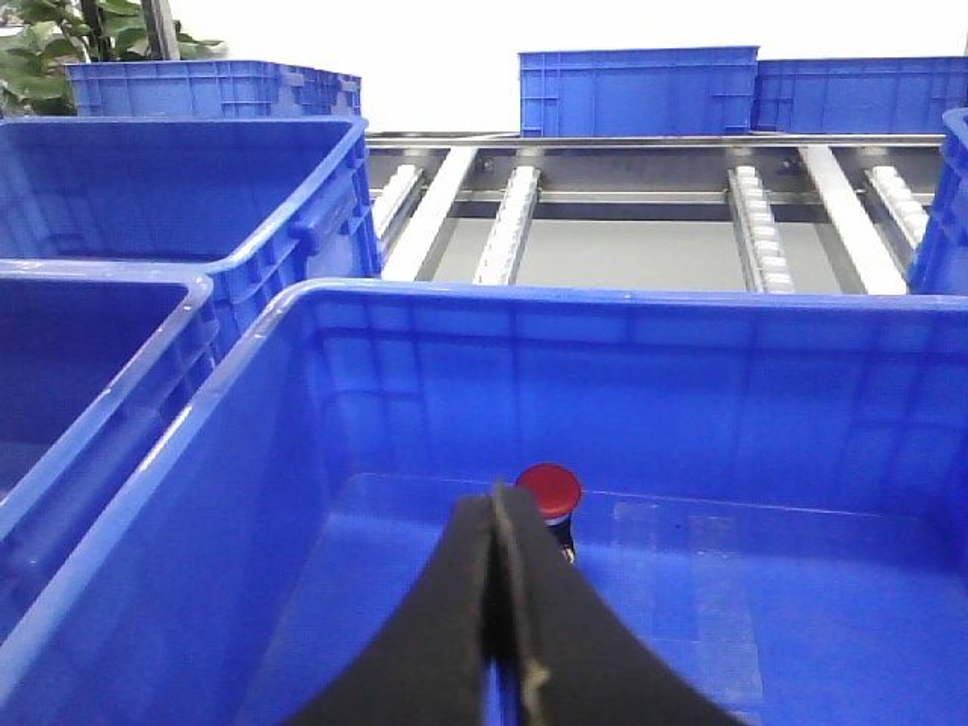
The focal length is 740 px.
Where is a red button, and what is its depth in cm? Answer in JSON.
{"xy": [555, 487], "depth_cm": 42.1}
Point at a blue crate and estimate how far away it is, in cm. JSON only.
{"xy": [764, 446], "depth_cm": 46.3}
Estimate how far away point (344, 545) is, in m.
0.491
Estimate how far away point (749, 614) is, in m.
0.427
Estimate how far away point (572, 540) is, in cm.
44.4
